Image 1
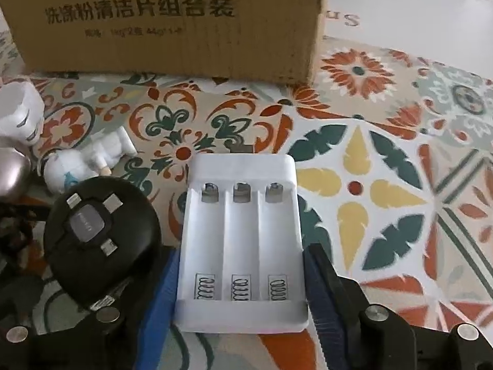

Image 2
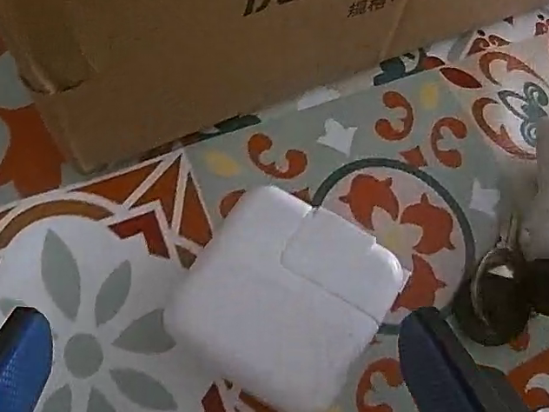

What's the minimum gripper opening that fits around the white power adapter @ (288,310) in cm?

about 4.3 cm

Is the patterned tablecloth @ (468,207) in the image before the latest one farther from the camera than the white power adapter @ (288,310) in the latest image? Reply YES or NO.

YES

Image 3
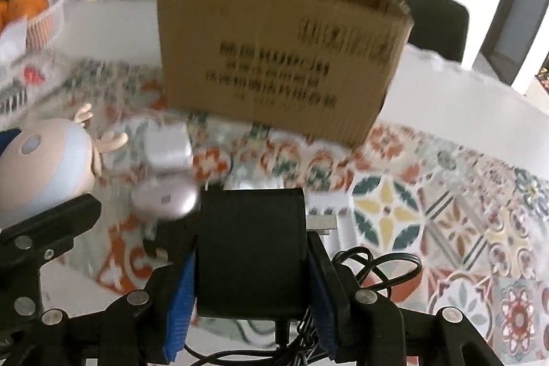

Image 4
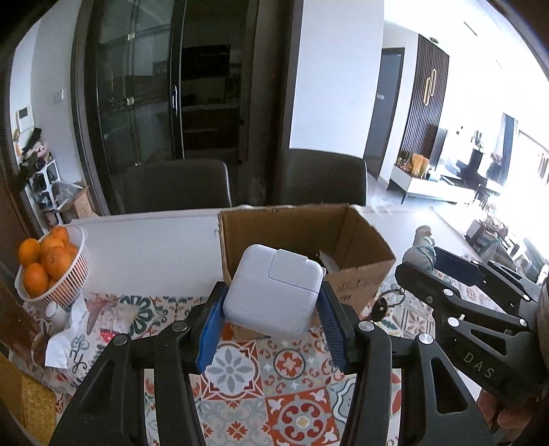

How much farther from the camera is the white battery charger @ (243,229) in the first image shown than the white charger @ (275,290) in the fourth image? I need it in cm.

3.0 cm

